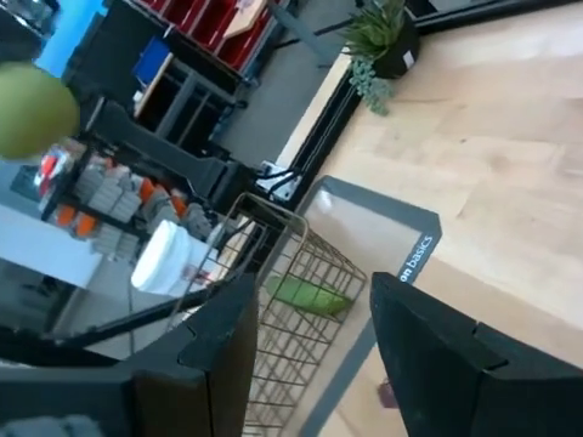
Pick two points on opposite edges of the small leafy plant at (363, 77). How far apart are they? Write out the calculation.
Physical size ≈ 8.1 cm
Edges: (351, 62), (385, 103)
Apparent size = √((385 - 351)² + (103 - 62)²) = 53 px
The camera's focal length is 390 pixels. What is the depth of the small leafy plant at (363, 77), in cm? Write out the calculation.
Depth = focal length · physical size / apparent size = 390 · 8.1 / 53 = 59.6 cm
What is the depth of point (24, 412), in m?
0.035
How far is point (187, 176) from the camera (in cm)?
63.1
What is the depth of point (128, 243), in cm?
256.0
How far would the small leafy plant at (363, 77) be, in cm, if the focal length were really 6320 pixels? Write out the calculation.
Depth = focal length · physical size / apparent size = 6320 · 8.1 / 53 = 965.9 cm
